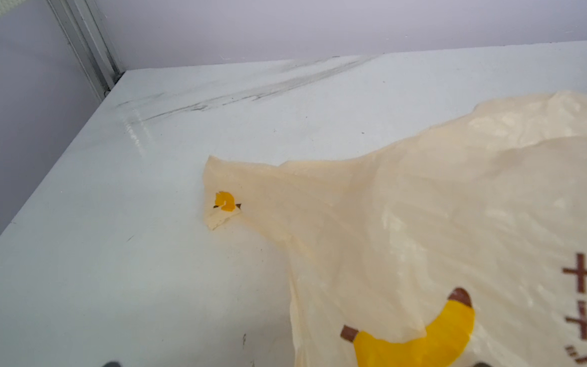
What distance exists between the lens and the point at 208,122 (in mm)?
332

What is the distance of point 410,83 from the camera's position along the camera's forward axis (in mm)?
340

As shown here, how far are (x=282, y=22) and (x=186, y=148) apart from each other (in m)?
0.190

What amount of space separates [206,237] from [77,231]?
10.2 centimetres

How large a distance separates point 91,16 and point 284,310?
1.303ft

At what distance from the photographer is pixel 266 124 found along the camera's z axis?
1.049ft

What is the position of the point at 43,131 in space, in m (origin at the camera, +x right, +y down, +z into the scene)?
(-0.252, -0.048, 0.346)

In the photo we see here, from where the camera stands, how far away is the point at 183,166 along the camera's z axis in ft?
0.953

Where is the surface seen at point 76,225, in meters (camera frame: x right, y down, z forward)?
(-0.164, 0.030, 0.258)

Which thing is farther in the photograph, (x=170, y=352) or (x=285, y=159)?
(x=285, y=159)

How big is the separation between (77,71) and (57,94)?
0.140ft

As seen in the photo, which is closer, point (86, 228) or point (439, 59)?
point (86, 228)

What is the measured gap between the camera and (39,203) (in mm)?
280

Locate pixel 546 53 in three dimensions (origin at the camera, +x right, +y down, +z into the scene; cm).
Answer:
(26.6, -12.7, 35.2)

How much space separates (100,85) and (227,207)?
0.294 meters

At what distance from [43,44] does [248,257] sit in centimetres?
31.9

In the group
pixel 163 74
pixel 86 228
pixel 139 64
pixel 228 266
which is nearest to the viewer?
pixel 228 266

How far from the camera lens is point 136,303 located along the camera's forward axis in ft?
0.681

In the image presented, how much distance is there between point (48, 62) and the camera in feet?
1.179

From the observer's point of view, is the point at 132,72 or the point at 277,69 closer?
the point at 277,69

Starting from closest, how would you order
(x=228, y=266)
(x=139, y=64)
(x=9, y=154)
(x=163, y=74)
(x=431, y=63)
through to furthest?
(x=228, y=266), (x=9, y=154), (x=431, y=63), (x=163, y=74), (x=139, y=64)

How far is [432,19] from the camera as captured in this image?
38.1 cm

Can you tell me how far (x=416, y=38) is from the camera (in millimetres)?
395
